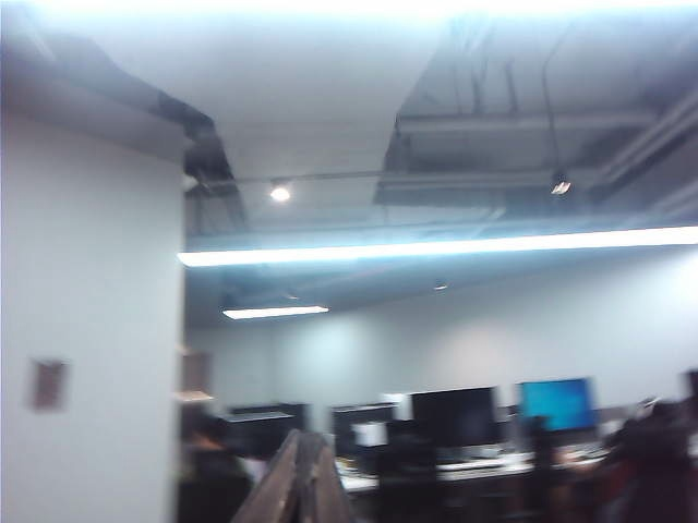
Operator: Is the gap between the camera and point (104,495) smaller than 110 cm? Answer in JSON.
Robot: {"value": false}
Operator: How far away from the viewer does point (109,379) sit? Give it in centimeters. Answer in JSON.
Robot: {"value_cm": 201.1}
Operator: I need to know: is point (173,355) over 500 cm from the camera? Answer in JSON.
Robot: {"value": false}
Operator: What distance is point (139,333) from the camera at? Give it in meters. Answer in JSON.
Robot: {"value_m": 2.196}
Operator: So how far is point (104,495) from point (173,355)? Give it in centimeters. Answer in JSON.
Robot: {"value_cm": 64.2}
